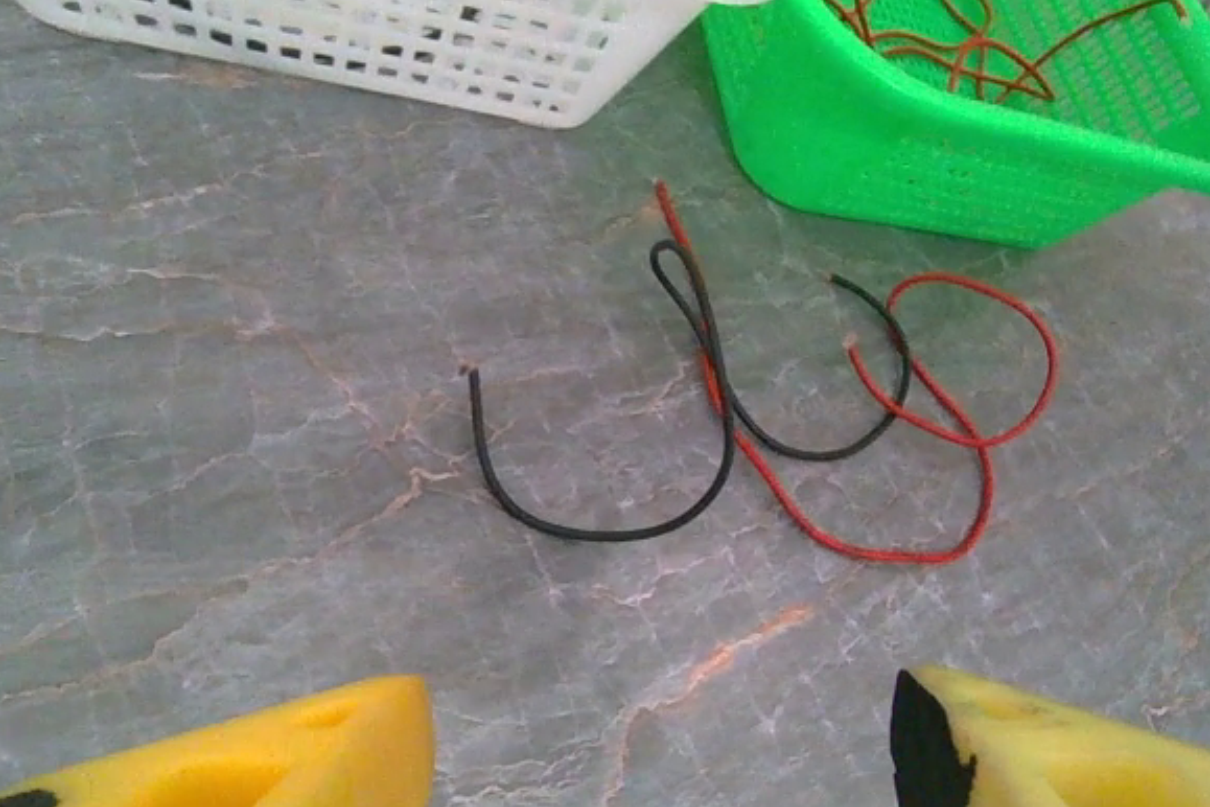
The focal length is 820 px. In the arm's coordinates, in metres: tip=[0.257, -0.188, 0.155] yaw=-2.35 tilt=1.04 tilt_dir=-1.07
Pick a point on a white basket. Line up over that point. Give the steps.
White basket: at (502, 9)
Spot straight below the gripper: (423, 805)
Gap right in the picture ≈ -0.018 m, ignoring height (the point only appears right of the landing spot because of the viewpoint)
Gap up in the picture ≈ 0.216 m
Picture right, in the arm's axes = (cos(yaw), sin(yaw)) = (cos(-2.35), sin(-2.35)) = (-0.703, -0.711)
Picture up, in the arm's axes = (-sin(yaw), cos(yaw)) = (0.711, -0.703)
Move = gap right × picture right + gap up × picture up = -0.018 × (-0.703, -0.711) + 0.216 × (0.711, -0.703) = (0.166, -0.139) m
Goal = tip + move = (0.257, -0.188) + (0.166, -0.139) = (0.423, -0.327) m
Length of the move = √(0.166² + (-0.139)²) = 0.217 m
Already lined up (within 0.02 m)? 0.217 ≥ 0.02, so no
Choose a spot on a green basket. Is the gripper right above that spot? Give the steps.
Green basket: at (847, 132)
Spot straight below the gripper: (423, 805)
Gap right in the picture ≈ 0.115 m
Gap up in the picture ≈ 0.225 m
Picture right, in the arm's axes = (cos(yaw), sin(yaw)) = (cos(-2.35), sin(-2.35)) = (-0.703, -0.711)
Picture up, in the arm's axes = (-sin(yaw), cos(yaw)) = (0.711, -0.703)
Move = gap right × picture right + gap up × picture up = 0.115 × (-0.703, -0.711) + 0.225 × (0.711, -0.703) = (0.079, -0.240) m
Goal = tip + move = (0.257, -0.188) + (0.079, -0.240) = (0.336, -0.428) m
Length of the move = √(0.079² + (-0.240)²) = 0.253 m
Lined up (within 0.02 m)? 0.253 ≥ 0.02, so no
